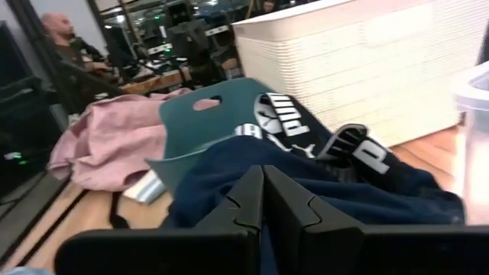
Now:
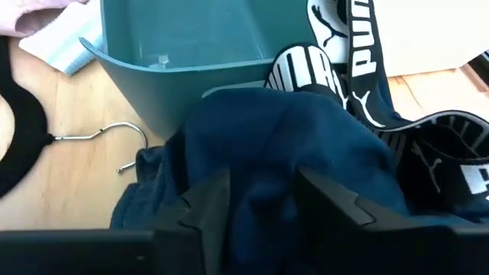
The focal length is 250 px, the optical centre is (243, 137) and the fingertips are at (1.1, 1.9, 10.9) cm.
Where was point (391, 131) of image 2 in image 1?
[321, 156]
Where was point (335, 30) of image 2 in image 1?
[272, 117]
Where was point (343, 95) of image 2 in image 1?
[284, 147]
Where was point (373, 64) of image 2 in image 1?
[305, 127]
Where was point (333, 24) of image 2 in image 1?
[271, 115]
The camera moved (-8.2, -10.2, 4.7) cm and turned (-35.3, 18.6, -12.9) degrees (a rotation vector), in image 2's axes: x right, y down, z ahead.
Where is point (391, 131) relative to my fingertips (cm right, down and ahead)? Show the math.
Same point in image 1: (321, 156)
Lens distortion: small
Without the rotation = (321, 156) rotated by (35.3, -18.6, 12.9) degrees = (253, 1)
Parallax in x = 253 − 391 = -138 px
Pixels from centre = 253 − 243 = 10 px
Depth = (focal length × move right − pixels from centre × move ahead) ÷ parallax = (250 × (-8.2) − 10 × 4.7) ÷ (-138) = (-2050 − 47) ÷ (-138) = -2097 ÷ (-138) = 15.2 cm
Right of the camera = (x − centre x) × depth ÷ focal length = (391 − 243) × 15.2 ÷ 250 = 9.0 cm
Down from the camera = (y − centre y) × depth ÷ focal length = (131 − 137) × 15.2 ÷ 250 = -0.4 cm
Offset = (right, down, depth) − fingertips = (9.0, -0.4, 15.2) − (1.1, 1.9, 10.9) = (7.9, -2.3, 4.3) cm
If I closed now, would that point be between the fingertips? no
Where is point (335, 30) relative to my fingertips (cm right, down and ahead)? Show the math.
Same point in image 1: (272, 117)
Lens distortion: small
Without the rotation = (272, 117) rotated by (35.3, -18.6, 12.9) degrees = (211, -74)
Parallax in x = 211 − 335 = -124 px
Pixels from centre = 211 − 243 = -32 px
Depth = (focal length × move right − pixels from centre × move ahead) ÷ parallax = (250 × (-8.2) − (-32) × 4.7) ÷ (-124) = (-2050 − (-150.4)) ÷ (-124) = -1899.6 ÷ (-124) = 15.3 cm
Right of the camera = (x − centre x) × depth ÷ focal length = (335 − 243) × 15.3 ÷ 250 = 5.6 cm
Down from the camera = (y − centre y) × depth ÷ focal length = (30 − 137) × 15.3 ÷ 250 = -6.5 cm
Offset = (right, down, depth) − fingertips = (5.6, -6.5, 15.3) − (1.1, 1.9, 10.9) = (4.5, -8.4, 4.4) cm
If I closed now, would that point be between the fingertips? no
